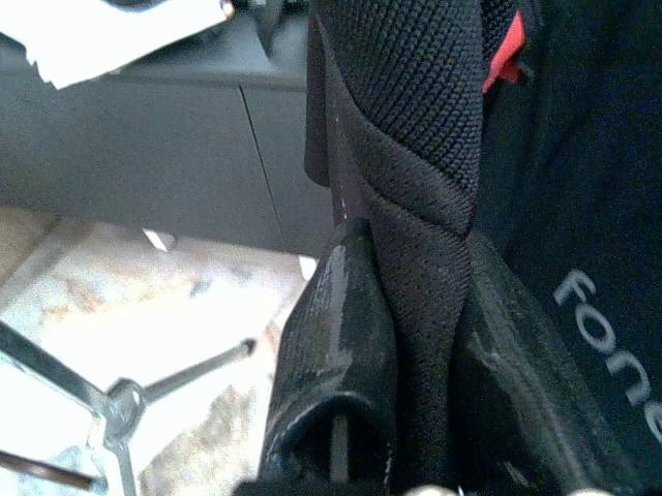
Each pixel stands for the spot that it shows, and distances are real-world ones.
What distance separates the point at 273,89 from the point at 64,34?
246mm

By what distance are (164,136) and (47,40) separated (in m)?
0.15

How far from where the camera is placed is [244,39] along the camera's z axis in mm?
474

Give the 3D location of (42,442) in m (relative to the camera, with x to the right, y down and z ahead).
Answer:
(-0.538, 0.377, 0.781)

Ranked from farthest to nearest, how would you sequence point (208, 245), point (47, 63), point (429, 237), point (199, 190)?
point (208, 245), point (199, 190), point (47, 63), point (429, 237)

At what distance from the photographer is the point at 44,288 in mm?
998

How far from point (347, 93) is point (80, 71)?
0.50 meters

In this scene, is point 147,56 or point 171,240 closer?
point 147,56

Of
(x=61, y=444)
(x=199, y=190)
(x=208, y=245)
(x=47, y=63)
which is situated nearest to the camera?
(x=47, y=63)

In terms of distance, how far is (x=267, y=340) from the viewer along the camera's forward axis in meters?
0.86

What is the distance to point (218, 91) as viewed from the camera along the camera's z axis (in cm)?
46.7

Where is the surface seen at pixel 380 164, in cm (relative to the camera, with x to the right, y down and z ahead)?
(0.7, -1.2, 6.3)

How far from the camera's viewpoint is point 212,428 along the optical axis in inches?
30.21

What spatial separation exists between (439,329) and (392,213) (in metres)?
0.02

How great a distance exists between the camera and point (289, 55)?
0.45 metres

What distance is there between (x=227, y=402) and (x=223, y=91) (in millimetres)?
580

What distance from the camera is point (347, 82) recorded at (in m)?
0.07

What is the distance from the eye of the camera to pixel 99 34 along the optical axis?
1.502 feet

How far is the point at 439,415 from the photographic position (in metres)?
0.06

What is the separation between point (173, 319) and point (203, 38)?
0.62 m

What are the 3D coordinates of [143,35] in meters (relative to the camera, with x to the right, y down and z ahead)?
(-0.210, -0.232, 0.470)

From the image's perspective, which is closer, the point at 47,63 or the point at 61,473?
the point at 47,63
